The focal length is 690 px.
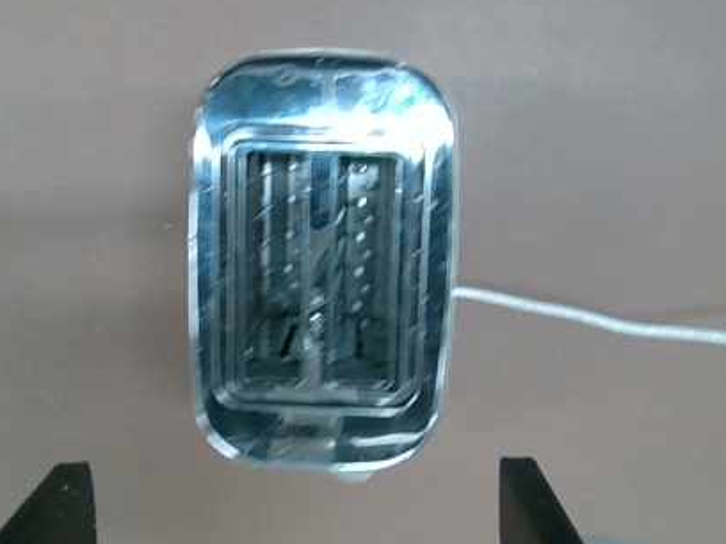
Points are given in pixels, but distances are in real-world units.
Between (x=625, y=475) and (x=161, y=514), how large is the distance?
16.26 inches

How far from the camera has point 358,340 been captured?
1.384ft

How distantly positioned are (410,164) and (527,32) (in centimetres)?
22.9

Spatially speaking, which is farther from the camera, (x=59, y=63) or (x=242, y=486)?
(x=242, y=486)

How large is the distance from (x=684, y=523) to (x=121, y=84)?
0.616 meters

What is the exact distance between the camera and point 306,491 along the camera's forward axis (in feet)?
2.051

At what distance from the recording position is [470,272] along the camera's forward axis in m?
0.584

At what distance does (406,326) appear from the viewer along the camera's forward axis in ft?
1.364

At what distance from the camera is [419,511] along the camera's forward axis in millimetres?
628

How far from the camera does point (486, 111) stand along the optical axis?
557 mm

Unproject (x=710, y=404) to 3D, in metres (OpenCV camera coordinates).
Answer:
(0.298, 0.113, 0.606)

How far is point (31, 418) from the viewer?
0.613 m

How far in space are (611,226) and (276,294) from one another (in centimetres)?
30.8

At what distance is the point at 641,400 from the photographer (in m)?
0.605

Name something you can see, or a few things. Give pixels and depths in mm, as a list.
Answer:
- toaster [324, 258]: 403 mm

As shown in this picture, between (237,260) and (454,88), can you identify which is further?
(454,88)

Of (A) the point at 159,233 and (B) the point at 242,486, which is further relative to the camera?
(B) the point at 242,486

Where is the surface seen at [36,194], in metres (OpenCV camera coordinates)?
(-0.278, -0.066, 0.573)
